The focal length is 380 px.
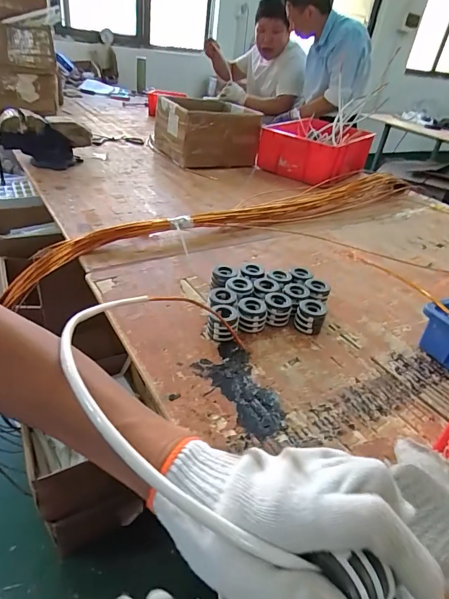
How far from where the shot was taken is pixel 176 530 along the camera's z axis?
0.23 m

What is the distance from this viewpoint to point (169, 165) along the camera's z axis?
4.879 feet

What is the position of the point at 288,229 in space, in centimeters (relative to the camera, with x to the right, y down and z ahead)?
(17.3, -18.8, 104.1)

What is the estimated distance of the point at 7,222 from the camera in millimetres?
1551

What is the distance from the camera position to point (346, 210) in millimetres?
1238

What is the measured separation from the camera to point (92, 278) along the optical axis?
0.73m

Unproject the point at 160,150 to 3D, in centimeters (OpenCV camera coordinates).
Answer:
(-26.4, -61.5, 157.4)

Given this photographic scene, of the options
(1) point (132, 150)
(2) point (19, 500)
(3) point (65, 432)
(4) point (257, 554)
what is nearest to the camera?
(4) point (257, 554)

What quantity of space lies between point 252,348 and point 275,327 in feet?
0.26

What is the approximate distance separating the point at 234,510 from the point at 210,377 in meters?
0.34

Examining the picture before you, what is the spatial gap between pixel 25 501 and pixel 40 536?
0.12 metres

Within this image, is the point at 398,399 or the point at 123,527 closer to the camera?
the point at 398,399

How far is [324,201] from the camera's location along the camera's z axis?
1.20m

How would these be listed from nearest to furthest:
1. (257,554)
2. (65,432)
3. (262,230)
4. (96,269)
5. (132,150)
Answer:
(257,554)
(65,432)
(96,269)
(262,230)
(132,150)

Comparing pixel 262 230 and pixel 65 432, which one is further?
pixel 262 230

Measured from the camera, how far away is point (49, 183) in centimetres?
117.1

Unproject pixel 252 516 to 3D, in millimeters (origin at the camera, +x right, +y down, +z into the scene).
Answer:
(16, 122, 215)

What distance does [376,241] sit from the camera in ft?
3.41

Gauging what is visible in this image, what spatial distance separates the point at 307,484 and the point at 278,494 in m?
0.02

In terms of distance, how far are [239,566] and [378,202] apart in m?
1.32

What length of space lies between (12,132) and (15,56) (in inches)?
35.59

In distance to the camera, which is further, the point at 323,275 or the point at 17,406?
the point at 323,275

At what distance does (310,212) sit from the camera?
1156 millimetres
